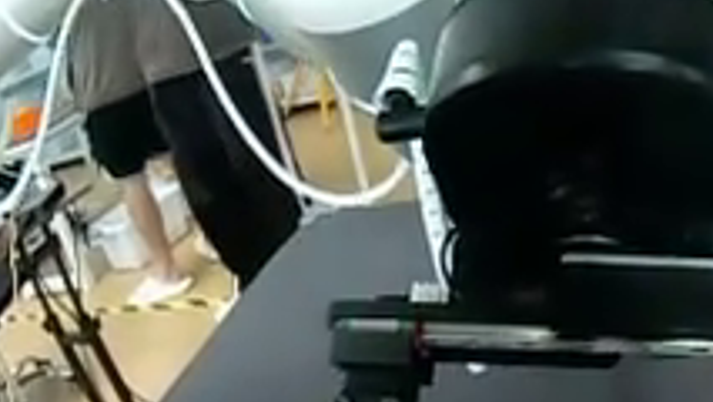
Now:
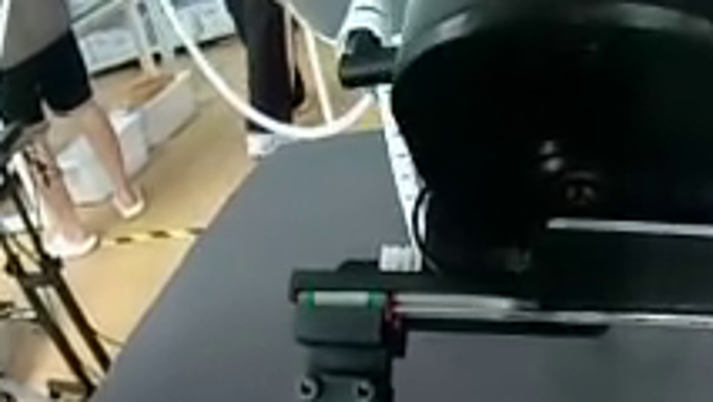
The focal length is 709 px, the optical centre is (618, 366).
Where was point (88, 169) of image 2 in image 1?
[128, 237]
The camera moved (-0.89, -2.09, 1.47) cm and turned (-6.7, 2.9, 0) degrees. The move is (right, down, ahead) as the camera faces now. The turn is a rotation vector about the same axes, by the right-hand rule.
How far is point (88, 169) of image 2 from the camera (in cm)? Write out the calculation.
In image 1: (128, 237)
Lens distortion: too large to triangulate
Estimated depth ≈ 220.3 cm
